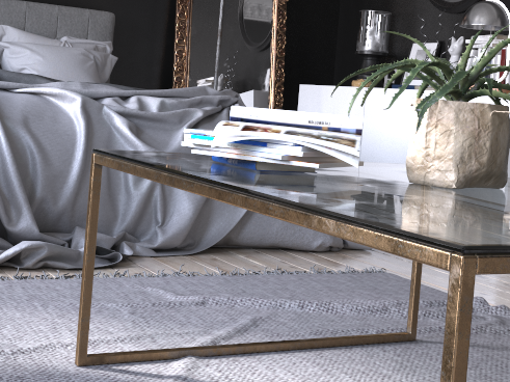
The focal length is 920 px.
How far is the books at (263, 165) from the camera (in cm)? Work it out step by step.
Opposite edges: (213, 161), (314, 171)
Physical size ≈ 24.1 cm
Size in the image = √((314 - 213)² + (171 - 161)²) = 101 px
Depth = focal length × physical size / size in the image = 920 × 24.1 / 101 = 219.5 cm
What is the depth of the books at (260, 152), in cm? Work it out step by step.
Opposite edges: (194, 147), (345, 161)
Physical size ≈ 35.5 cm
Size in the image = √((345 - 194)² + (161 - 147)²) = 152 px
Depth = focal length × physical size / size in the image = 920 × 35.5 / 152 = 214.9 cm
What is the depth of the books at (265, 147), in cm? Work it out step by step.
Opposite edges: (190, 139), (330, 156)
Physical size ≈ 32.9 cm
Size in the image = √((330 - 190)² + (156 - 139)²) = 141 px
Depth = focal length × physical size / size in the image = 920 × 32.9 / 141 = 214.7 cm
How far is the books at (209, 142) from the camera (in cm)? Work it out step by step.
Opposite edges: (182, 140), (303, 146)
Physical size ≈ 28.4 cm
Size in the image = √((303 - 182)² + (146 - 140)²) = 121 px
Depth = focal length × physical size / size in the image = 920 × 28.4 / 121 = 215.9 cm
